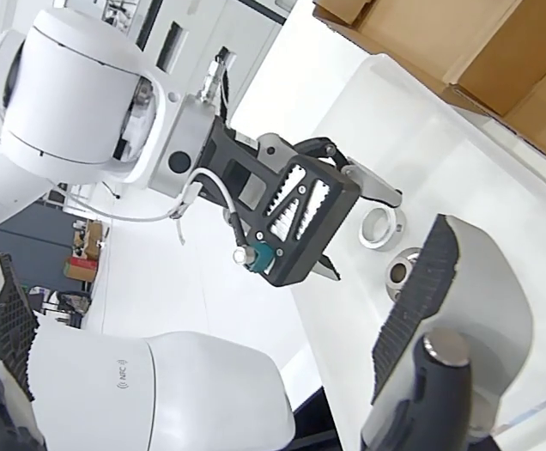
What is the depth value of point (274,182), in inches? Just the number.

8.7

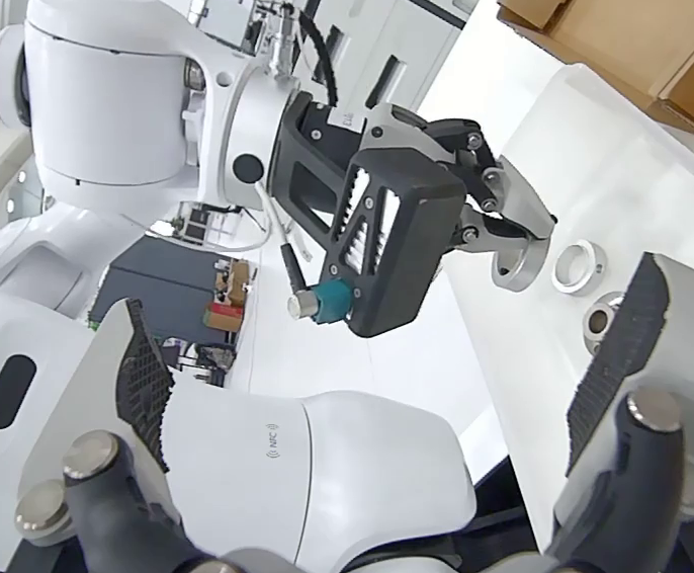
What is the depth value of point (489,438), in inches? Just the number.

37.0

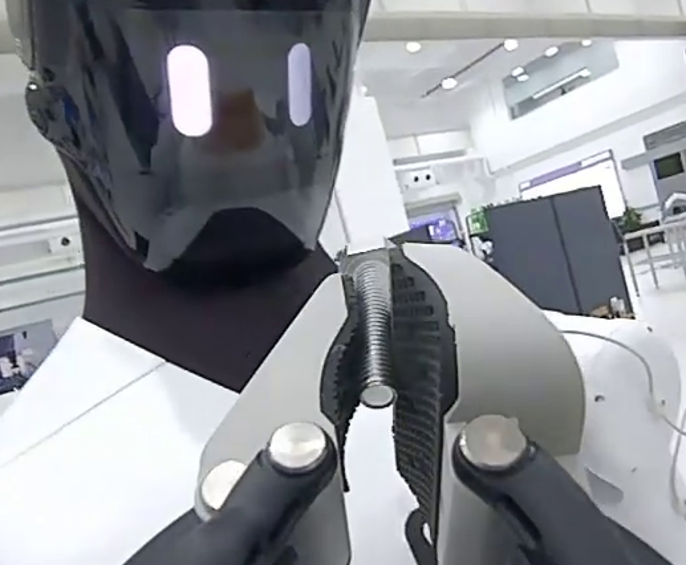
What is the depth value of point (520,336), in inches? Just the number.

4.0

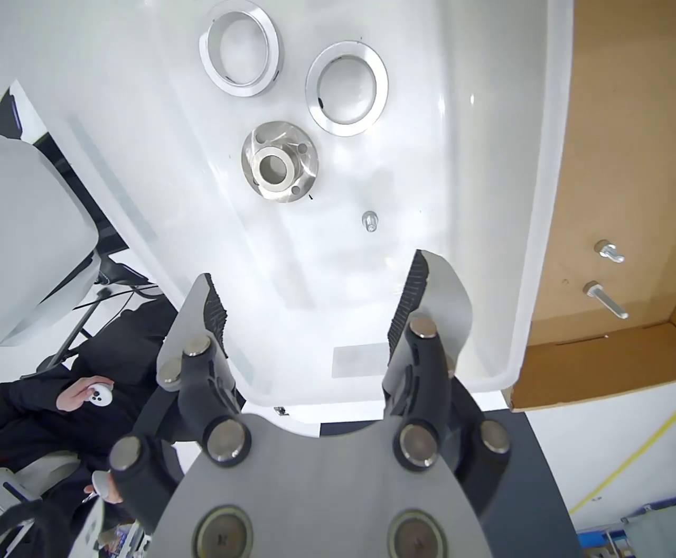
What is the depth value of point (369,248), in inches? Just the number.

8.9

